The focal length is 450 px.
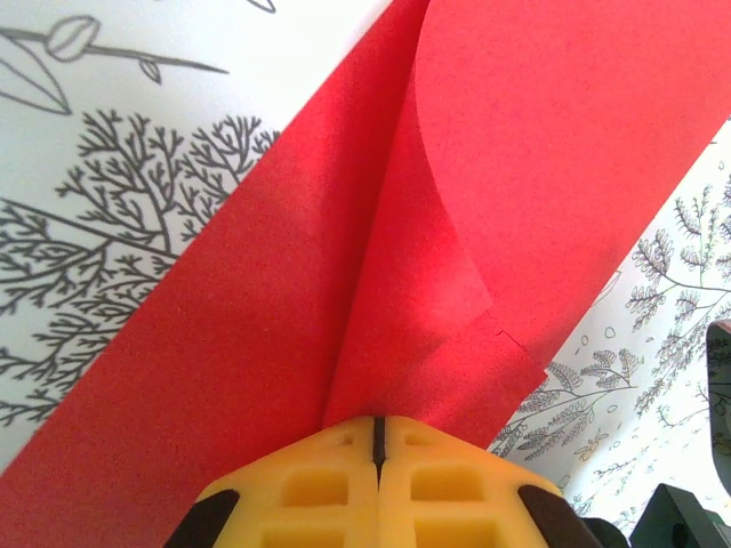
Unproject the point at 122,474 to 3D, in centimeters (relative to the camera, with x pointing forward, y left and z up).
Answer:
(6.8, 3.8, -3.1)

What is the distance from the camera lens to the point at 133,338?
0.062m

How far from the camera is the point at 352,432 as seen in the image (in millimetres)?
82

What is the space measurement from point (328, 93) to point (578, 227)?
7.4 centimetres

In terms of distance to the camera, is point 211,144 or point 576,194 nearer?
point 211,144

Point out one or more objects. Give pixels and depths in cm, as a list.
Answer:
- red paper (548,171): 9.7 cm

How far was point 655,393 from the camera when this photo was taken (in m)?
0.173

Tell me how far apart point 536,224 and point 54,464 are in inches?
3.88

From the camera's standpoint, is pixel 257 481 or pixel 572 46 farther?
pixel 572 46

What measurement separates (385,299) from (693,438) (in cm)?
22.6

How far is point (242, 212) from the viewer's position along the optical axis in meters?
0.065

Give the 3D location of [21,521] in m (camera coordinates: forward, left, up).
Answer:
(0.062, 0.049, -0.035)

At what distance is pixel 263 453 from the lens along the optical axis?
81 millimetres

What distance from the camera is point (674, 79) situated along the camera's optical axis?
110 millimetres

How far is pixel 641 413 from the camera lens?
172mm

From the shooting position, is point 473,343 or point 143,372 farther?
point 473,343

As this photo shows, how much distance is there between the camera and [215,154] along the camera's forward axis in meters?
0.060
